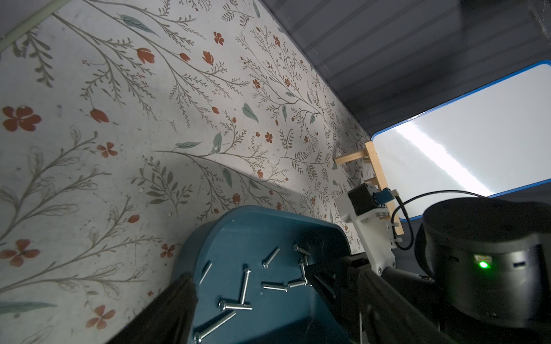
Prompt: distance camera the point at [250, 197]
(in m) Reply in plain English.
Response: It's 0.247 m away.

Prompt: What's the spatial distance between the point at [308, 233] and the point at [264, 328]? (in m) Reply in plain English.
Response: It comes to 0.124 m.

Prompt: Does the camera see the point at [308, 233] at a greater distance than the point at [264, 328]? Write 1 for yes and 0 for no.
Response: 1

